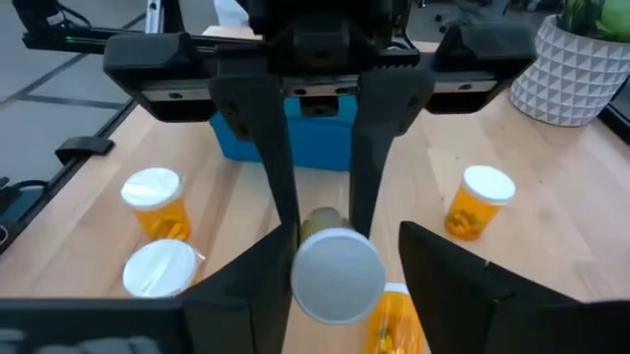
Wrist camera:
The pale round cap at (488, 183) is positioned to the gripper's right.
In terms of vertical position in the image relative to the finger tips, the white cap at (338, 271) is further down.
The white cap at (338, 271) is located 2.4 centimeters from the end effector's fingertips.
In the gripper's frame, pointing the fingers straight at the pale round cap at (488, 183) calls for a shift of 14.3 centimeters to the right and 4.8 centimeters down.
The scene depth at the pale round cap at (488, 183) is 28.4 centimeters.
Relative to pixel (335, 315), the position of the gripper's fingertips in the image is higher.
